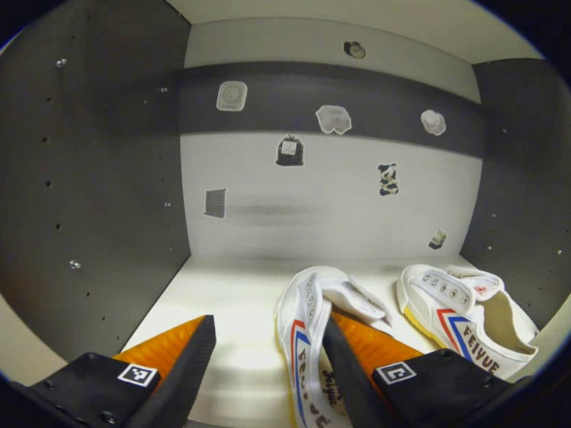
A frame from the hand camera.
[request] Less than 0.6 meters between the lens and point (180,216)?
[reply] Yes
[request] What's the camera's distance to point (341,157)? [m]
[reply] 0.311 meters
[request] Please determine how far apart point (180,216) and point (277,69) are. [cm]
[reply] 28.4 centimeters
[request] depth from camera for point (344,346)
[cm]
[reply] 10.0 centimeters
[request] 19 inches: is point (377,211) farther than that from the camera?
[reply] No
